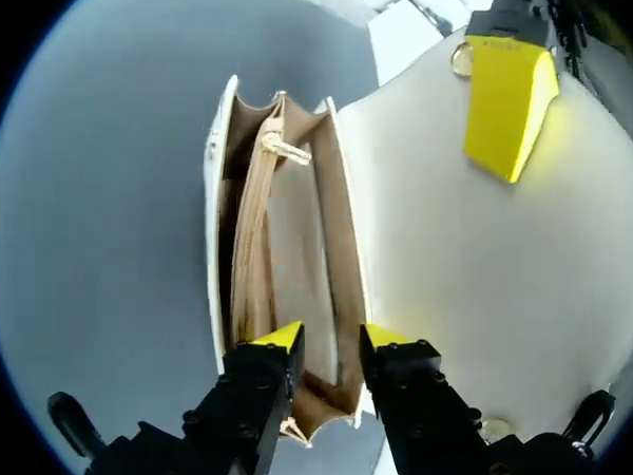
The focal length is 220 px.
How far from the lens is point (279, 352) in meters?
0.08

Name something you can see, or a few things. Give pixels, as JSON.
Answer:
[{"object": "divider", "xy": [261, 251]}]

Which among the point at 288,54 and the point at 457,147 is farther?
the point at 288,54

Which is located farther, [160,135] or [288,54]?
[288,54]

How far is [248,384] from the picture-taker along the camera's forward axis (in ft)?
0.21

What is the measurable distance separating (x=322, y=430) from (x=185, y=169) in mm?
365

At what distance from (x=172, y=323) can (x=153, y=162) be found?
0.14m

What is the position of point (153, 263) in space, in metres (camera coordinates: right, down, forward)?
(-0.141, 0.022, 0.155)

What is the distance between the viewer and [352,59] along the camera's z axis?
323 mm

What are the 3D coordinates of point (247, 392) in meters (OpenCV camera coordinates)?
(-0.025, 0.053, 0.061)

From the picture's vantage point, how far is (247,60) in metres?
0.21

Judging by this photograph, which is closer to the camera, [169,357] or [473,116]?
[473,116]

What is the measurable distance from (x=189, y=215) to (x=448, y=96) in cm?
20.3

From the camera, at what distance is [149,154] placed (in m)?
0.15

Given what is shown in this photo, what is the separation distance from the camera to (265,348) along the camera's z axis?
83 mm

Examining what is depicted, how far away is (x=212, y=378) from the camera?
0.17 meters

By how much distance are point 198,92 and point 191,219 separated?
0.456 ft

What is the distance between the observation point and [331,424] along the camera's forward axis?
0.798 ft
